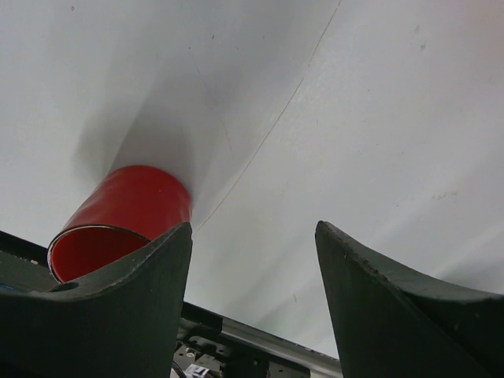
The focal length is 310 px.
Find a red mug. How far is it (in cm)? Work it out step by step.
Location: (127, 204)
Endpoints: (48, 252), (179, 181)
Span in the image = sqrt((179 - 48)**2 + (252 - 181)**2) = 149 px
Physical span ~ 10.7 cm
Depth = focal length * physical span / span in the image = 310 * 10.7 / 149 = 22.3 cm
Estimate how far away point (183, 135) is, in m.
0.25
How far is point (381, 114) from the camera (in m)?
0.24
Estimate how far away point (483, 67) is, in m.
0.22
